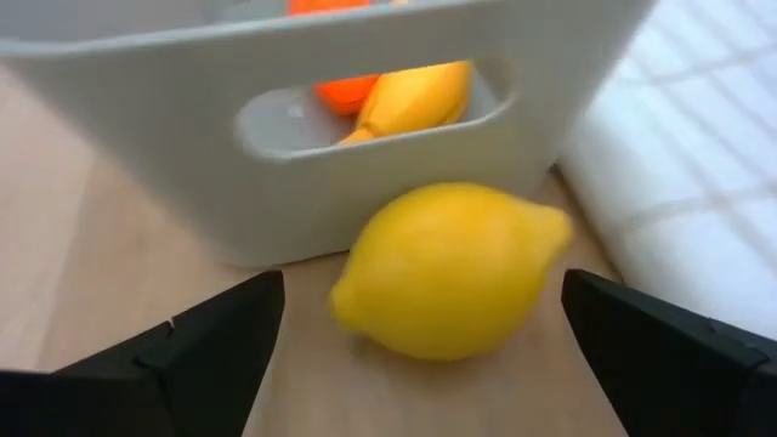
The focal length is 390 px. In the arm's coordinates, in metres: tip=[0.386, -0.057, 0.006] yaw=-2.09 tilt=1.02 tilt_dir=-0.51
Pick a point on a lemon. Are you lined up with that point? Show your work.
Lemon: pixel (457, 249)
Going straight down, the gripper lands at: (428, 291)
Offset right in the image ≈ 0.005 m
Offset up in the image ≈ -0.005 m, ignoring height (the point only appears above the landing spot because of the viewpoint)
Image right, in the arm's axes = (cos(yaw), sin(yaw)) = (cos(-2.09), sin(-2.09)) = (-0.496, -0.868)
Image up, in the arm's axes = (-sin(yaw), cos(yaw)) = (0.868, -0.496)
Move = offset right · image right + offset up · image up = 0.005 · (-0.496, -0.868) + (-0.005) · (0.868, -0.496) = (-0.007, -0.002) m
Target = tip + move = (0.386, -0.057) + (-0.007, -0.002) = (0.379, -0.059) m
Length of the move = √((-0.007)² + (-0.002)²) = 0.007 m
Lined up (within 0.02 m)? 0.007 < 0.02, so yes
